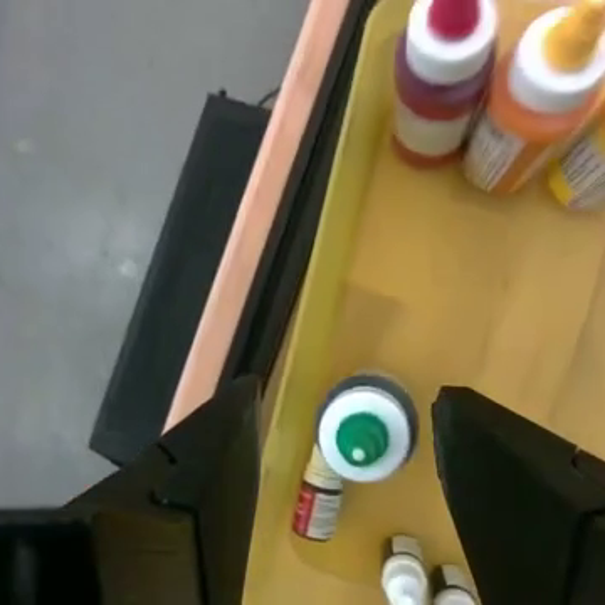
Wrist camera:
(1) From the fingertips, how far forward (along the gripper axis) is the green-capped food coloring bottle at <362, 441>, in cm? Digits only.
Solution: 3.8
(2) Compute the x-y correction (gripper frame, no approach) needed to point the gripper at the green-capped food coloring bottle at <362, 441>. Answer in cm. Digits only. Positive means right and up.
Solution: (0.7, -3.4)
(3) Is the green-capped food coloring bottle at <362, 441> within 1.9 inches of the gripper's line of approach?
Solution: Yes.
